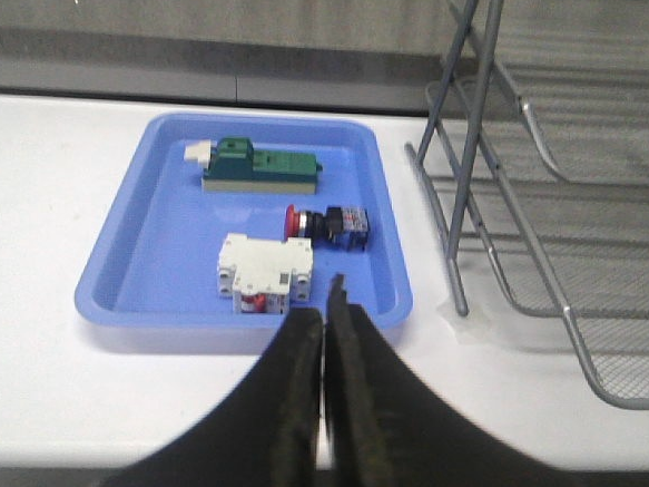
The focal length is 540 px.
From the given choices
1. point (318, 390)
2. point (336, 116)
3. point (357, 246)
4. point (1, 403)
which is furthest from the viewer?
point (336, 116)

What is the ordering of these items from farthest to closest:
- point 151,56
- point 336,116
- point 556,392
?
point 336,116 > point 151,56 > point 556,392

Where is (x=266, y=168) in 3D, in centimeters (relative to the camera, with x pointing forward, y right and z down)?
(56.4, -6.0, -7.8)

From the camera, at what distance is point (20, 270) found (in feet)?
1.57

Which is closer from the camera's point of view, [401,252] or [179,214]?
[401,252]

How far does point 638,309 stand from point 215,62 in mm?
538

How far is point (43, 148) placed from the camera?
24.21 inches

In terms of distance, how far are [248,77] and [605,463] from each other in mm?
564

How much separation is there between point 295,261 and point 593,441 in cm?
25.5

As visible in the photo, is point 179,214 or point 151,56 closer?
point 179,214

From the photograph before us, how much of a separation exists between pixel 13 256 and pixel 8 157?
6.60 inches

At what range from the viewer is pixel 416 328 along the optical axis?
46.3cm

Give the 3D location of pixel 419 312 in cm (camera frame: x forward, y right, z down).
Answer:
(47.6, 8.2, 5.9)

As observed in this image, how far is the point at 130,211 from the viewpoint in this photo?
1.670ft

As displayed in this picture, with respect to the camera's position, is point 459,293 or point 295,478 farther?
point 459,293

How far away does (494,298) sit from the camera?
19.60 inches

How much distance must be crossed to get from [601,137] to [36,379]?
45.1 cm

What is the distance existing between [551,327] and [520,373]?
65mm

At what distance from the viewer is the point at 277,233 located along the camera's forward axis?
1.758 feet

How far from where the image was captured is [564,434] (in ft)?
1.32

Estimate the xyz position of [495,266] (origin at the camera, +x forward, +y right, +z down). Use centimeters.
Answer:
(43.2, 13.5, 1.8)

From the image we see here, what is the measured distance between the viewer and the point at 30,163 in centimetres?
59.3

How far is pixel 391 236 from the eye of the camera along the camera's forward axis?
50.3cm
